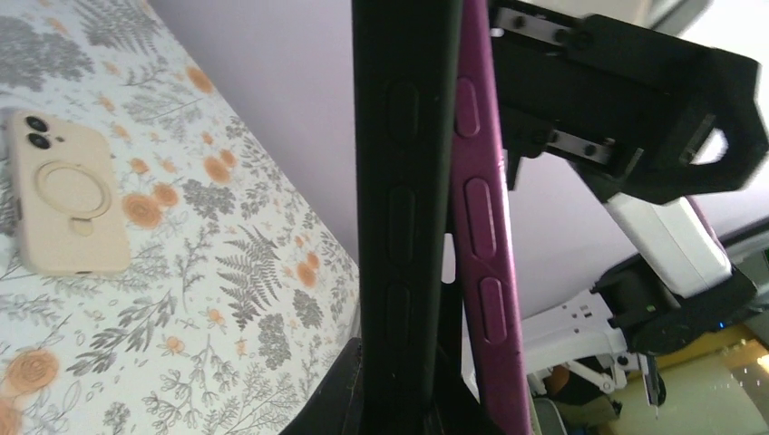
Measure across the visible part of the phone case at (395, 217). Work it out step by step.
Real size ≈ 1.1 cm
Edge pixels: (358, 217), (445, 217)
Size in the image = 445 - 358 = 87 px
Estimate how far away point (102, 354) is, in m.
0.301
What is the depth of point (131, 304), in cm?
34.1
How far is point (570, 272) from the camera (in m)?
0.800
